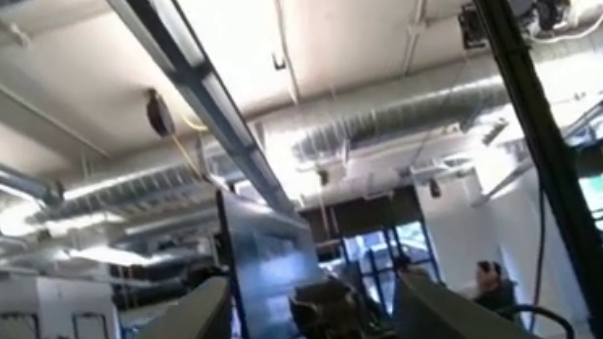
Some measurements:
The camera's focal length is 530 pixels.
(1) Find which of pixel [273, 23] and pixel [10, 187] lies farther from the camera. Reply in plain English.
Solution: Out of pixel [273, 23] and pixel [10, 187], the one further from the camera is pixel [10, 187].
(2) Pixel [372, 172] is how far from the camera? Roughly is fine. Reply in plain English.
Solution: From the lens, pixel [372, 172] is about 5.4 m away.
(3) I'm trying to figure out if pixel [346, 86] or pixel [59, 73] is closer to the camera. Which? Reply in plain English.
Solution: Of pixel [346, 86] and pixel [59, 73], the shallower in depth is pixel [59, 73].
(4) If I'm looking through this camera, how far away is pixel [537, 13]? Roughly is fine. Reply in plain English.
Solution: The distance from the camera to pixel [537, 13] is 3.7 m.
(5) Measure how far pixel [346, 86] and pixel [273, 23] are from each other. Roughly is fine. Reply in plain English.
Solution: Pixel [346, 86] and pixel [273, 23] are 1.1 m apart.
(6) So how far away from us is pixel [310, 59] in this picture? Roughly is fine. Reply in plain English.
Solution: In camera coordinates, pixel [310, 59] has a depth of 3.7 m.
